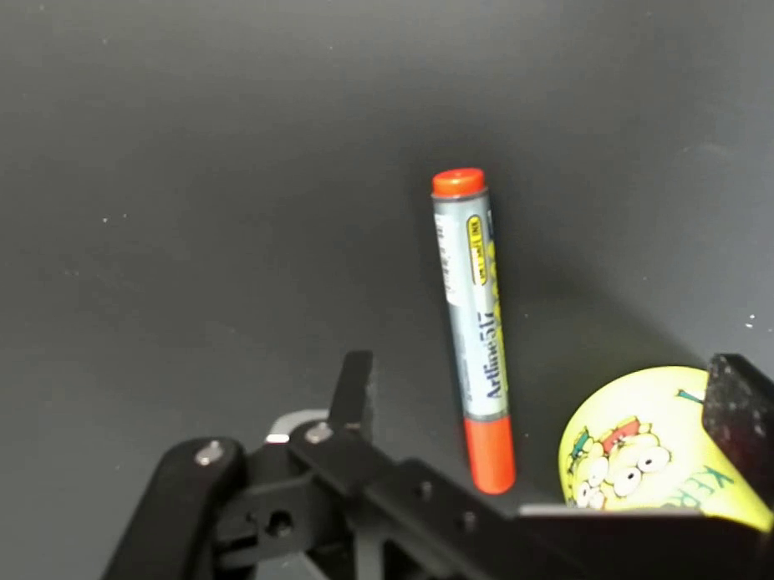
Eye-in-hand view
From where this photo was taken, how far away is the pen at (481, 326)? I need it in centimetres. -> The depth is 21.9 centimetres.
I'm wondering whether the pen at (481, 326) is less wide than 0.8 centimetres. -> no
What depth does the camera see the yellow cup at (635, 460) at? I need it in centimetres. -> About 20.2 centimetres.
